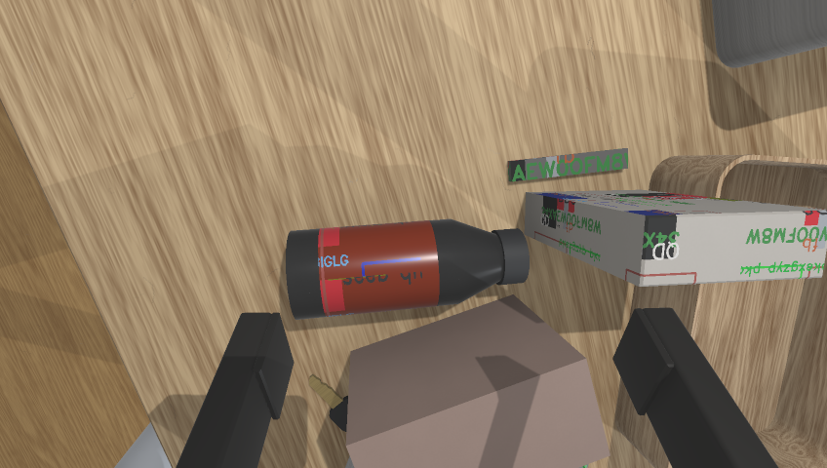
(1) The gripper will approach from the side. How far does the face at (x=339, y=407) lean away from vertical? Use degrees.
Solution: 86°
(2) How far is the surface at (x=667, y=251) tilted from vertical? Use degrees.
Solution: 90°
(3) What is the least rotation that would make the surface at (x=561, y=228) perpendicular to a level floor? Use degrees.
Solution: 0°
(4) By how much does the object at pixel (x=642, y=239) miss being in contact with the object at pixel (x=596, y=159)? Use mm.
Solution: 7mm
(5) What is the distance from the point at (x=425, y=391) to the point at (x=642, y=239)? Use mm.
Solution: 109mm
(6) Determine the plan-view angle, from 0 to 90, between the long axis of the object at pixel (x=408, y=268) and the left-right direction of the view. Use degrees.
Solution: 3°
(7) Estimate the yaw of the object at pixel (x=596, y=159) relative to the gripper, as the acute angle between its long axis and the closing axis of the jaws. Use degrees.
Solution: 5°
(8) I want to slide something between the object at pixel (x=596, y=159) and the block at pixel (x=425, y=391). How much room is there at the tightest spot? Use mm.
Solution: 69mm
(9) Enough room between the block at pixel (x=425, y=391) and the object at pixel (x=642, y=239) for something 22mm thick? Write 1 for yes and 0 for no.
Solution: 1
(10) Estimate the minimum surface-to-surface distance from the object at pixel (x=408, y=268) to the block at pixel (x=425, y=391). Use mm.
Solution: 16mm
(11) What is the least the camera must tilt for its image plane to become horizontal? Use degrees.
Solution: 12°
